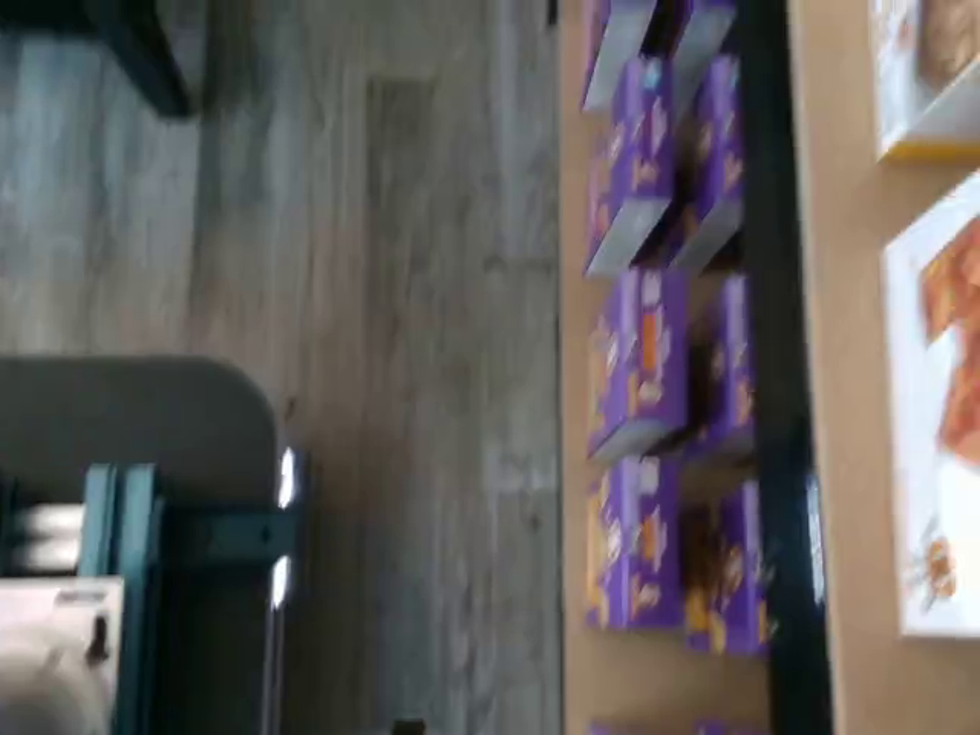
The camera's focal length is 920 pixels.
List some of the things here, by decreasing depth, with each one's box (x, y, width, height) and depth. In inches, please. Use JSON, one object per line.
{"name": "black furniture leg", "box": [87, 2, 104, 116], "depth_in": 38.3}
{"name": "purple snack box", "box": [582, 0, 75, 110], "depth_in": 36.2}
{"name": "purple snack box", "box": [674, 55, 70, 218], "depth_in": 35.6}
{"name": "purple snack box", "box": [585, 58, 89, 218], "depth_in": 33.7}
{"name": "purple snack box", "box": [686, 276, 69, 186], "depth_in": 33.1}
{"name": "purple snack box", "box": [588, 268, 100, 194], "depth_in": 32.0}
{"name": "purple snack box", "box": [710, 481, 57, 174], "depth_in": 31.6}
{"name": "purple snack box", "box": [586, 456, 97, 173], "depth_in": 30.2}
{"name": "white food box", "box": [0, 577, 124, 158], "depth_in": 23.4}
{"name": "white food box", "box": [870, 0, 110, 161], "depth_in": 12.8}
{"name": "white food box", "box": [882, 175, 98, 462], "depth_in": 12.3}

